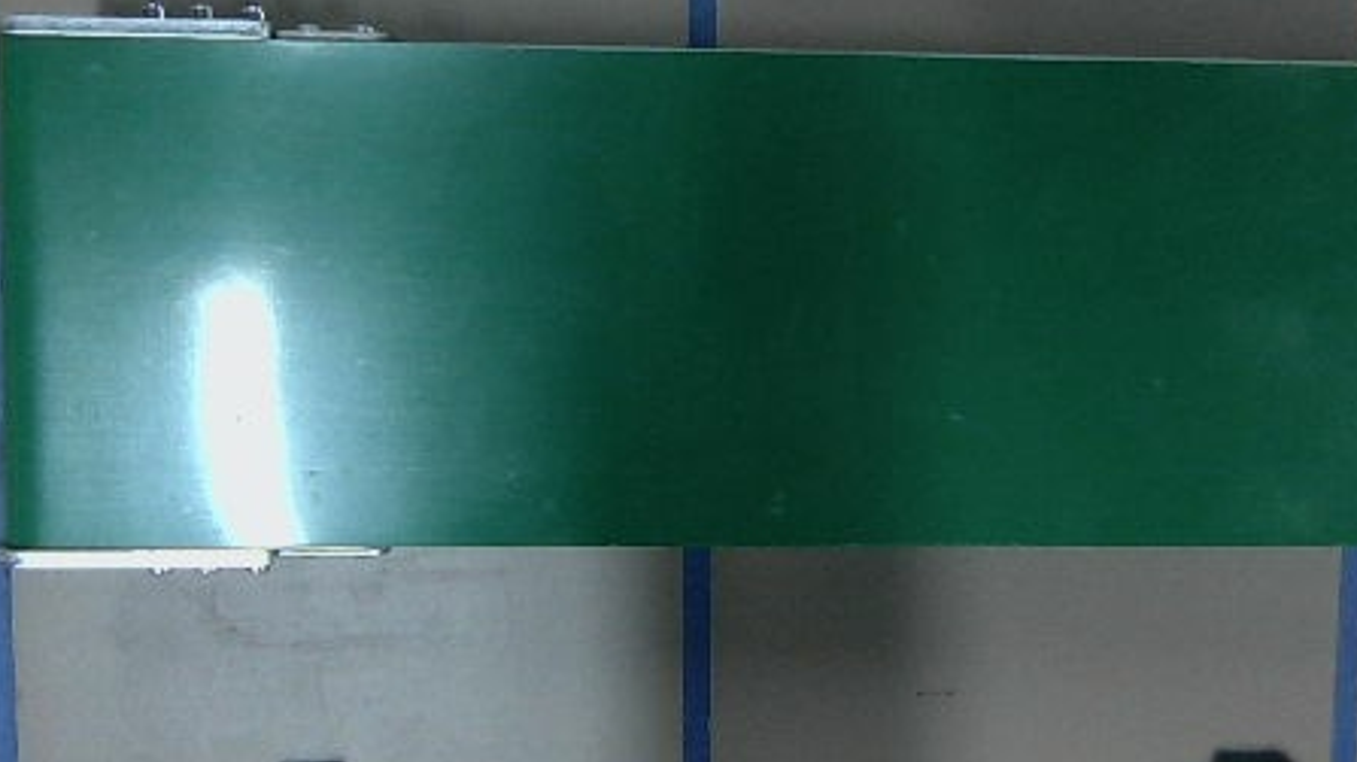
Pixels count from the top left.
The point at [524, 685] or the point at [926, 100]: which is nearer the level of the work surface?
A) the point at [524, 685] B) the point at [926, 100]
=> A)
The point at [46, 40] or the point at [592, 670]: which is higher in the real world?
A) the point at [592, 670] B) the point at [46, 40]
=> B)
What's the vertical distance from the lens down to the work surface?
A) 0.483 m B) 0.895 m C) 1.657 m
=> A)
